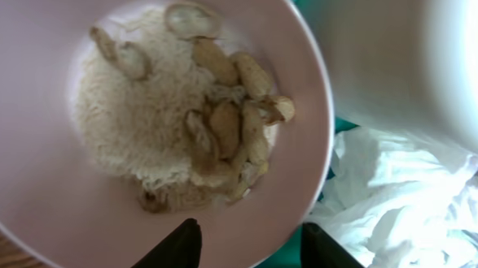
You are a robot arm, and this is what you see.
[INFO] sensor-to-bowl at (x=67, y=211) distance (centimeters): 10.7
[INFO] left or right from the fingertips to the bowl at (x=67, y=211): left
